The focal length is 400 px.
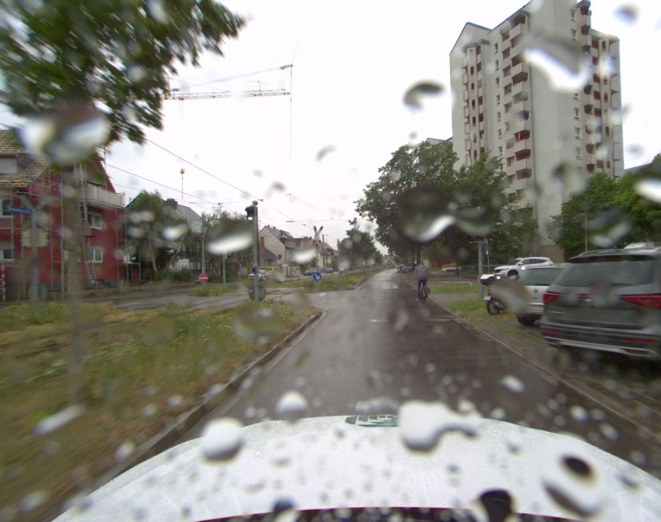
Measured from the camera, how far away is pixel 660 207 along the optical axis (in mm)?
14185

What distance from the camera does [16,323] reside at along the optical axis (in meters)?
13.2

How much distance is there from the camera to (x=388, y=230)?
4354cm

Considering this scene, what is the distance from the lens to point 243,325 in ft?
29.2

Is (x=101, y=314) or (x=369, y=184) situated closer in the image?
(x=101, y=314)

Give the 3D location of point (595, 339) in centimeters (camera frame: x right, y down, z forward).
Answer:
(339, 99, 477)

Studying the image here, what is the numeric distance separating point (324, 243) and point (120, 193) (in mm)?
20726

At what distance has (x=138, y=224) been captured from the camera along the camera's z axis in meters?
38.7

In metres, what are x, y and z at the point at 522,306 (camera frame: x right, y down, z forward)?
(4.32, 0.99, 8.53)

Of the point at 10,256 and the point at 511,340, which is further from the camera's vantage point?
the point at 10,256

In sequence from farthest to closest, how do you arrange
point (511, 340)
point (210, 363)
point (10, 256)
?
point (10, 256) > point (511, 340) > point (210, 363)

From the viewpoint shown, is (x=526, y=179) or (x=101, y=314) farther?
(x=526, y=179)

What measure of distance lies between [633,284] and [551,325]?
1.17 meters

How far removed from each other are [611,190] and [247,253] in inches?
1841

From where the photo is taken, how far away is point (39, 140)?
399cm

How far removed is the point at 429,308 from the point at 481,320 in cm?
425

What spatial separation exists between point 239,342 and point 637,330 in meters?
5.84

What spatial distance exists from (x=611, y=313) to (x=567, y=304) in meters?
0.56

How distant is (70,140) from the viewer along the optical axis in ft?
13.8

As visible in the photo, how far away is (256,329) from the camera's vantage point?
353 inches

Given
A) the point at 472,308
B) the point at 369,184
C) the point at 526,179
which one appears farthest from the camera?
the point at 526,179

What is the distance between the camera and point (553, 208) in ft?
164

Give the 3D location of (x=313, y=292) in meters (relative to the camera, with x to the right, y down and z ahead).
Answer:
(-0.84, 1.94, 25.51)
